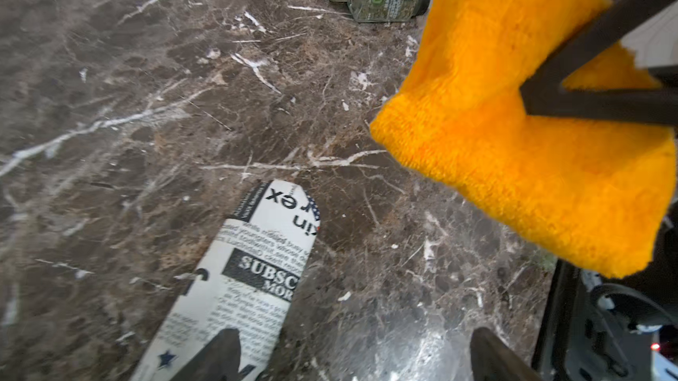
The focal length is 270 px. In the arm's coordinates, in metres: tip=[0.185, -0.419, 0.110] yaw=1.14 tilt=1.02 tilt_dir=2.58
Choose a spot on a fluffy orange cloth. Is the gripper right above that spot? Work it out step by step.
Fluffy orange cloth: pixel (576, 181)
Where the gripper would land: (322, 351)
Gap right in the image ≈ 0.086 m
Gap up in the image ≈ 0.054 m
Image right, in the arm's axes = (cos(yaw), sin(yaw)) = (cos(1.14), sin(1.14)) = (0.418, 0.909)
Image up, in the arm's axes = (-sin(yaw), cos(yaw)) = (-0.909, 0.418)
Move = gap right × image right + gap up × image up = 0.086 × (0.418, 0.909) + 0.054 × (-0.909, 0.418) = (-0.013, 0.101) m
New position = tip + move = (0.185, -0.419) + (-0.013, 0.101) = (0.172, -0.318) m
Length of the move = √((-0.013)² + 0.101²) = 0.102 m
Lined up (within 0.02 m)? 0.102 ≥ 0.02, so no
